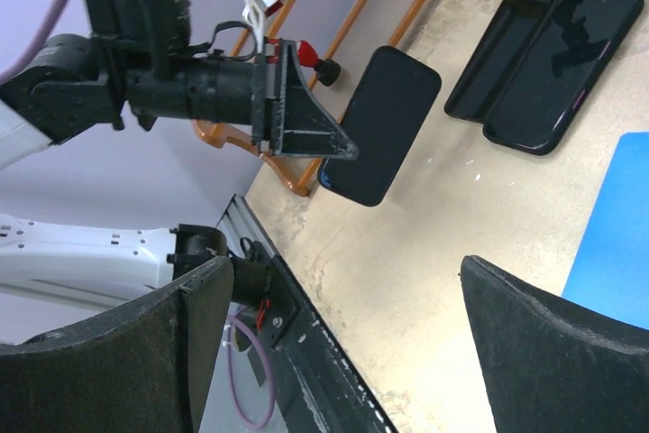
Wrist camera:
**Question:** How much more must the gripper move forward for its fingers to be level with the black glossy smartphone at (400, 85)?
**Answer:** Around 258 millimeters.

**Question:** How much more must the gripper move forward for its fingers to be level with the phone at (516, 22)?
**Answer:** Around 324 millimeters.

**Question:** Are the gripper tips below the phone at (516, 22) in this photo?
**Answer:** Yes.

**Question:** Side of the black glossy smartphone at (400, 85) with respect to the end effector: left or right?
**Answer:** Right.

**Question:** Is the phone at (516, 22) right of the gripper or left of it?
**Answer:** Right.

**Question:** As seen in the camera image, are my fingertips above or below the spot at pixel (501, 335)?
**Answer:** Above.

